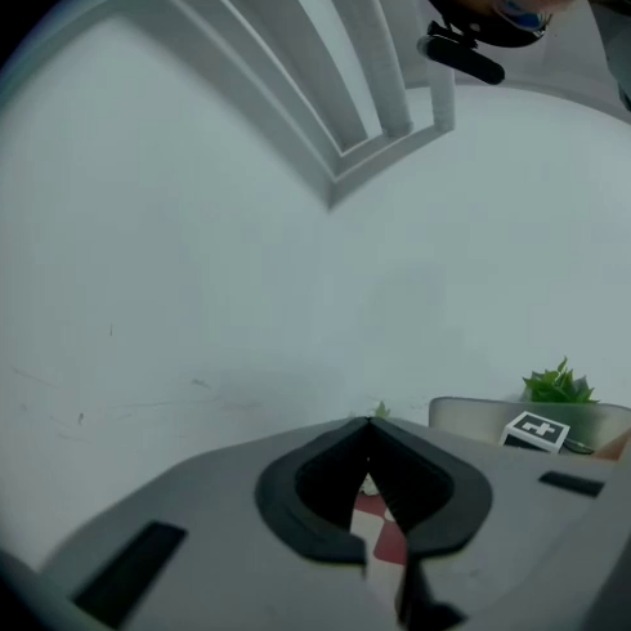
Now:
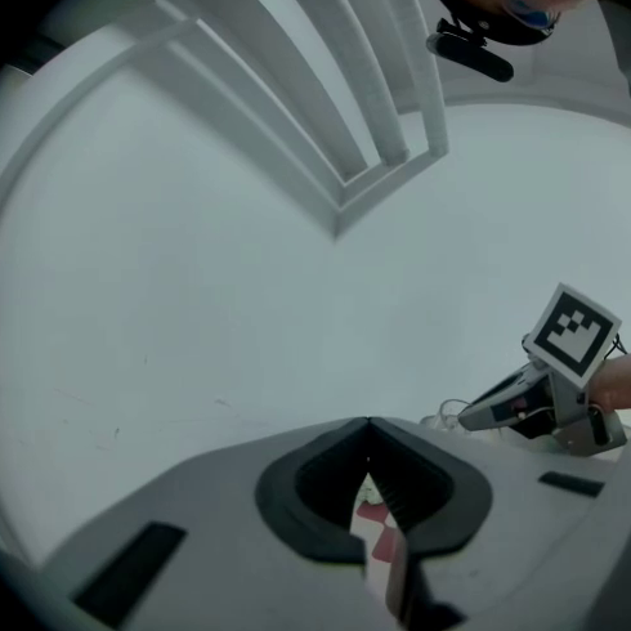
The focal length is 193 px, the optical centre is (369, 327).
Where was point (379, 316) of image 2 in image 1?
[375, 292]
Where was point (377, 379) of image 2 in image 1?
[371, 360]
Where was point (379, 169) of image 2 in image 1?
[380, 140]
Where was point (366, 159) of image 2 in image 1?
[366, 128]
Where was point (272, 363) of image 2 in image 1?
[256, 340]
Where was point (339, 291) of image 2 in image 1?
[332, 265]
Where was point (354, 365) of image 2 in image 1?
[347, 344]
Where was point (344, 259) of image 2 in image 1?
[338, 231]
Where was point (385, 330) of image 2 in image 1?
[381, 307]
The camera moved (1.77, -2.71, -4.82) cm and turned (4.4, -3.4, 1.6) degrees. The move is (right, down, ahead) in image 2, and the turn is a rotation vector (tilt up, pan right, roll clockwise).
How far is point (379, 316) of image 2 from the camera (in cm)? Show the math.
Match in image 1: (375, 292)
Lens distortion: small
With the camera's turn undone = (375, 292) rotated by (-4.4, 3.4, -1.6) degrees = (386, 307)
Parallax in y = 307 - 316 = -9 px, too small to triangulate
Depth ≈ 66.2 cm
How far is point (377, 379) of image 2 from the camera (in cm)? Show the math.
Match in image 1: (371, 360)
Lens distortion: small
With the camera's turn undone = (371, 360) rotated by (-4.4, 3.4, -1.6) degrees = (384, 375)
Parallax in x = 384 - 377 = 7 px, too small to triangulate
Depth ≈ 63.6 cm
